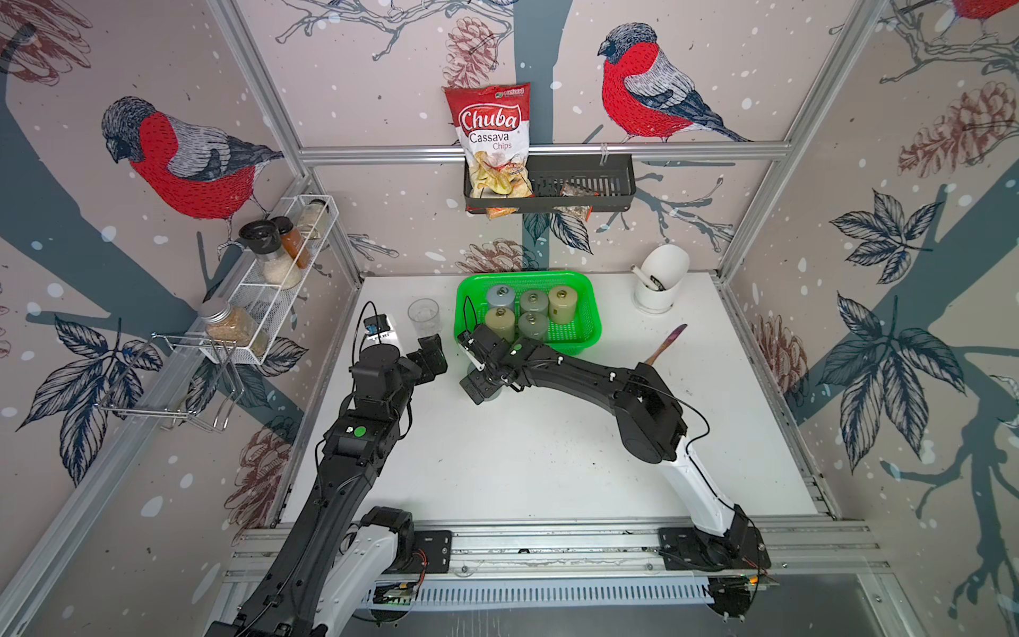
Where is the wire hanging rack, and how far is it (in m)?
(220, 342), 0.608 m
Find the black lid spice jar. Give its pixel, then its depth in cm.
(263, 238), 68.9 cm
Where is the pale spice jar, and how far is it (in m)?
(310, 214), 0.875 m
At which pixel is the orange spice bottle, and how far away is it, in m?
(291, 240), 0.763 m
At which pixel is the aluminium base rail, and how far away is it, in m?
(553, 550), 0.757 m
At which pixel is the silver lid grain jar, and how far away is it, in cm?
(234, 326), 61.1 cm
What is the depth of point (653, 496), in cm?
81.0
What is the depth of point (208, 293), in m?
0.71
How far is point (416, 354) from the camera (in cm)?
66.4
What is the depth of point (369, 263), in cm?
123.7
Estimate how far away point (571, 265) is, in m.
1.25
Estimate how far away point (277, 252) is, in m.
0.72
